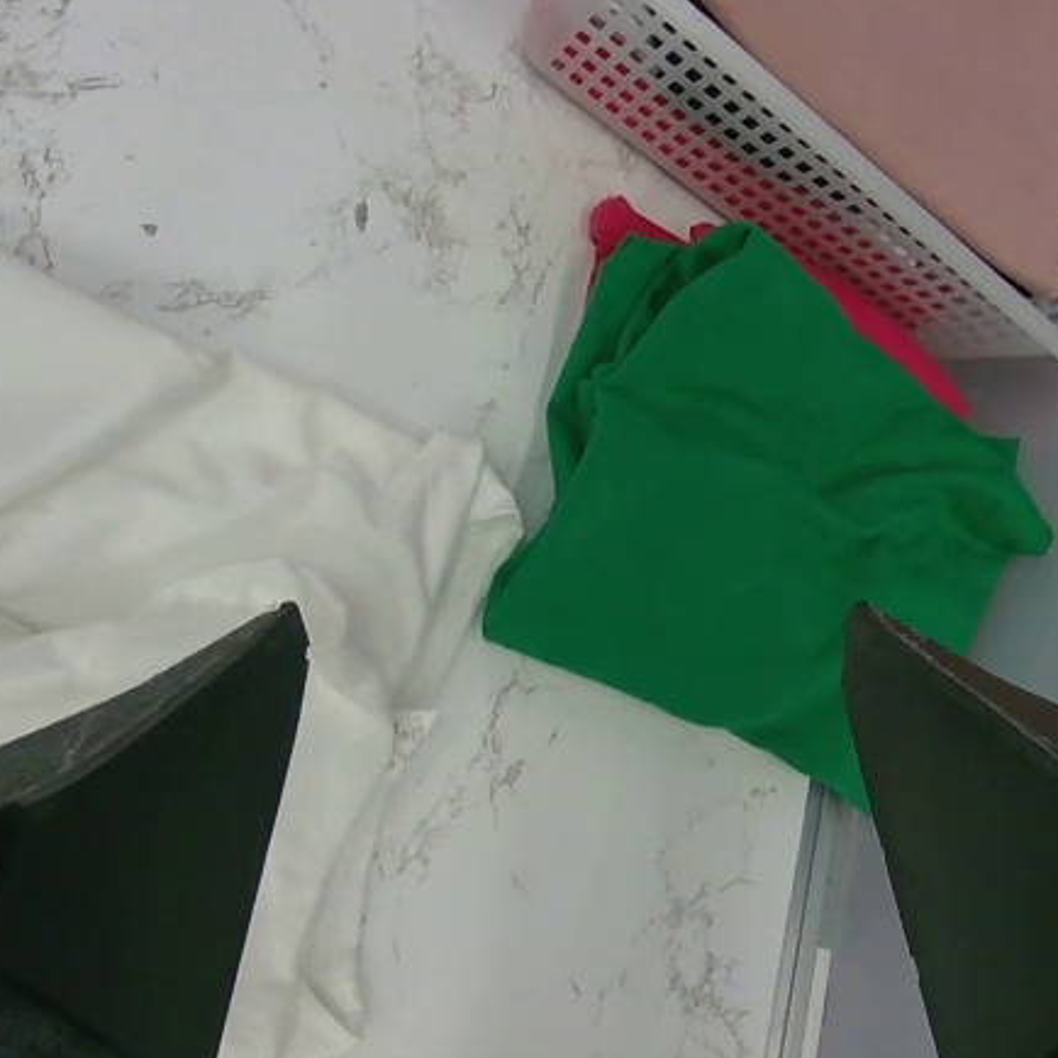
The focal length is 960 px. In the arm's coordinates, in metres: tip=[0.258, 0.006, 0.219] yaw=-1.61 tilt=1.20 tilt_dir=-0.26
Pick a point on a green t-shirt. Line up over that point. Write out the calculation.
Green t-shirt: pixel (759, 500)
Where the gripper would land: (274, 710)
Offset right in the image ~ 0.170 m
Offset up in the image ~ 0.083 m
Image right, in the arm's axes = (cos(yaw), sin(yaw)) = (cos(-1.61), sin(-1.61)) = (-0.039, -0.999)
Image up, in the arm's axes = (-sin(yaw), cos(yaw)) = (0.999, -0.039)
Move = offset right * image right + offset up * image up = 0.170 * (-0.039, -0.999) + 0.083 * (0.999, -0.039) = (0.076, -0.173) m
Target = tip + move = (0.258, 0.006) + (0.076, -0.173) = (0.334, -0.167) m
Distance to move = sqrt(0.076**2 + (-0.173)**2) = 0.189 m
Already lined up (within 0.02 m)? 0.189 >= 0.02, so no
